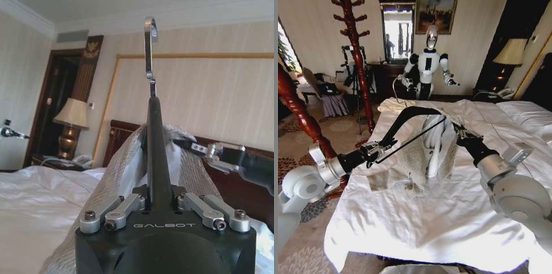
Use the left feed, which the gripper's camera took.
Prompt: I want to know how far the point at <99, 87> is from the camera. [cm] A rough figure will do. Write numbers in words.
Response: Two hundred ninety-two centimetres.

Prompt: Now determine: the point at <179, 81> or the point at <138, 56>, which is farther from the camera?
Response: The point at <138, 56>.

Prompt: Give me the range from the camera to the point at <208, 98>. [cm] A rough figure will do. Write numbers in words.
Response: Two hundred six centimetres.

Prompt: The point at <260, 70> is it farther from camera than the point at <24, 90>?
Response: No.

